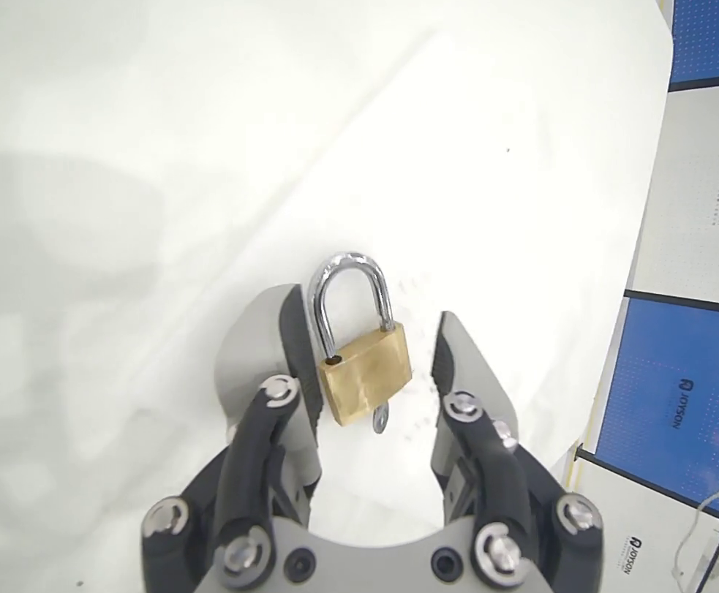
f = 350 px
Q1. Do you have the lock in sight? Format: JSON
A1. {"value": true}

Q2. Find the table. Give the pixel, then the depth in millimeters. Format: JSON
A2. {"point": [148, 83], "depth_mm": 103}

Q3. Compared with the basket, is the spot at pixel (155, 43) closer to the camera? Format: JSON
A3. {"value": null}

